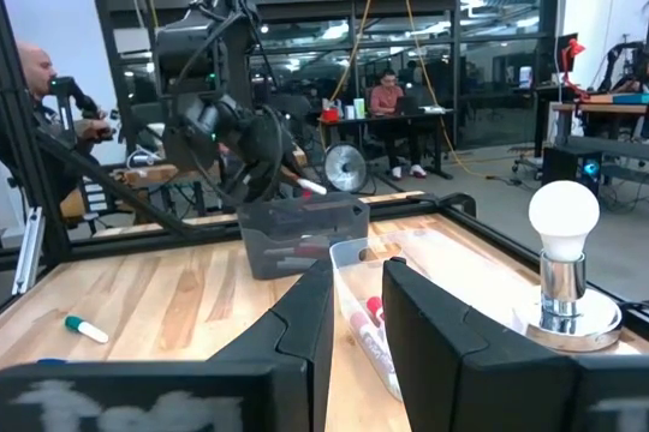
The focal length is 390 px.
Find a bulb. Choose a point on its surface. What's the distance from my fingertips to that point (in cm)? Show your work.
Where the fingertips would meet: at (365, 279), depth ≈ 10.9 cm
Bulb: at (563, 203), depth ≈ 35.8 cm
Ahead = object depth - fingertip depth = 35.8 - 10.9 = 24.9 cm
Right of the fingertips ≈ 20.6 cm
Down from the fingertips ≈ -2.7 cm
Straight-line distance = √(ahead² + right² + down²) = √(24.9² + 20.6² + (-2.7)²) = 32.4 cm
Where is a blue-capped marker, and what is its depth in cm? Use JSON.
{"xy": [77, 324], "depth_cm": 47.0}
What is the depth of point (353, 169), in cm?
346.9
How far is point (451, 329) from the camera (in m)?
0.067
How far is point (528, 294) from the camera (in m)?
0.446
